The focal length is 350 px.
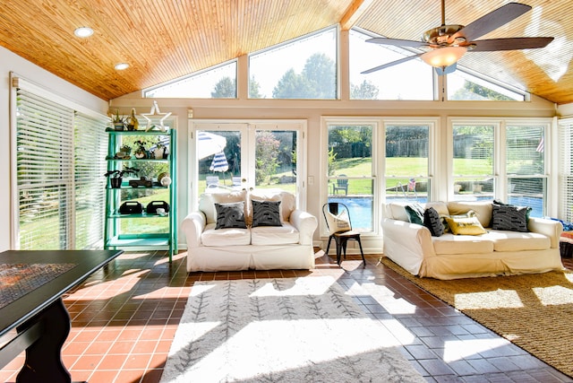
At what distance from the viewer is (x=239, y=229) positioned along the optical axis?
175 inches

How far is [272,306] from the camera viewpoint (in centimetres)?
321

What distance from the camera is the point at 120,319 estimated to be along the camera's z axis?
9.52 feet

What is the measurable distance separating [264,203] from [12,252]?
9.59 feet

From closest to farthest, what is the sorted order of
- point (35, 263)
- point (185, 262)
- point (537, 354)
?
point (35, 263) < point (537, 354) < point (185, 262)

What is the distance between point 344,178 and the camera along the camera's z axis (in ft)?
18.2

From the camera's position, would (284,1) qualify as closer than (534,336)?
No

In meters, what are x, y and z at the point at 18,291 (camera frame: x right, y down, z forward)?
(-1.13, 0.42, 1.49)

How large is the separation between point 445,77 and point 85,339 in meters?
5.76

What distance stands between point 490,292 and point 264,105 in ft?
12.5

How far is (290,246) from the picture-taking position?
171 inches

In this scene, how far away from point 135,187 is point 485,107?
5.41 meters

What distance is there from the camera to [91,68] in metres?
3.99

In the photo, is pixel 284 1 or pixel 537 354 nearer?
pixel 537 354

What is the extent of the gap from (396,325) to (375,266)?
180 centimetres

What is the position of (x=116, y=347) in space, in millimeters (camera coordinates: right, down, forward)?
(-1173, 1077, 2443)

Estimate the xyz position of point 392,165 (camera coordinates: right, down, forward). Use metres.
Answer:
(1.68, -0.41, 5.59)

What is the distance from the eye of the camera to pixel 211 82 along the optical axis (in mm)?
5422

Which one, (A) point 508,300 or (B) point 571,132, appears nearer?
(A) point 508,300

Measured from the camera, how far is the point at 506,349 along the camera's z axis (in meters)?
2.42

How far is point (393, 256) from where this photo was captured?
475 cm

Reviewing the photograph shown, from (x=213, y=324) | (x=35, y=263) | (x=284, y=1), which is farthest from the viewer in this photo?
(x=284, y=1)

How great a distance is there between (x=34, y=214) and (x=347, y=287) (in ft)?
10.6
